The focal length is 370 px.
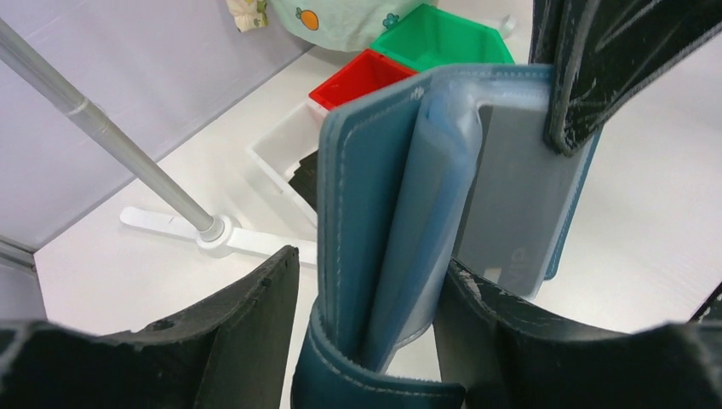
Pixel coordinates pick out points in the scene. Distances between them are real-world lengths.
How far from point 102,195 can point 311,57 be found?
0.454 metres

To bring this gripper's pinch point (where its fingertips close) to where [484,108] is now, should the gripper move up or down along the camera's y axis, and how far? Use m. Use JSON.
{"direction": "up", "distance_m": 0.052}

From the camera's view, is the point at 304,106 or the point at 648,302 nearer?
the point at 648,302

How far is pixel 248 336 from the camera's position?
83 mm

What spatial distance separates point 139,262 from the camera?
0.545 metres

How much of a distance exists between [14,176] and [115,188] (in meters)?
0.130

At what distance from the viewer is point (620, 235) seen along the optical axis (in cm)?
40.1

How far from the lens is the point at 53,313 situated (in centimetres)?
53.5

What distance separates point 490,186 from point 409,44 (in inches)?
20.34

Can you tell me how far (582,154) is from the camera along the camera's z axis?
0.474 ft

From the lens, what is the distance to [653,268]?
37.6 cm

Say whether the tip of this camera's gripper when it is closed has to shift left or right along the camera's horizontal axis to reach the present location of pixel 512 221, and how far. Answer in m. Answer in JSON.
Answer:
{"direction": "right", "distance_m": 0.061}

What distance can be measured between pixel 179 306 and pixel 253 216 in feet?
0.505

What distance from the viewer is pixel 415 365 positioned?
384 mm

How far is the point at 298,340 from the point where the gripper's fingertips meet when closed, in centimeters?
31.9

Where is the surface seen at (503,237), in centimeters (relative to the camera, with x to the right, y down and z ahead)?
(5.7, 1.3, 15.3)

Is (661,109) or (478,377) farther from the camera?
(661,109)

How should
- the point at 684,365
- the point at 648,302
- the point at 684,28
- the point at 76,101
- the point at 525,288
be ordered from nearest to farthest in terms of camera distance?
the point at 684,365 → the point at 684,28 → the point at 525,288 → the point at 76,101 → the point at 648,302

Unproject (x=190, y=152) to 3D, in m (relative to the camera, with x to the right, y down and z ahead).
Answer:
(-0.313, -0.095, 0.650)

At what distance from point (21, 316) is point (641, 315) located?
0.810m

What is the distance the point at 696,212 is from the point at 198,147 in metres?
0.711

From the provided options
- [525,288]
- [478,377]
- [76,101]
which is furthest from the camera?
[76,101]

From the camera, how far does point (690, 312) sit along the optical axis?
0.350 metres

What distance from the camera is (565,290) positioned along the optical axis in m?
0.386

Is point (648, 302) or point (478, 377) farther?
point (648, 302)

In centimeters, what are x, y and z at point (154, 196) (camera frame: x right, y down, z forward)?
(-35.4, -1.5, 60.9)

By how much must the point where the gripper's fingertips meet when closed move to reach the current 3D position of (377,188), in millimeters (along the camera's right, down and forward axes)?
(5, -23, -60)
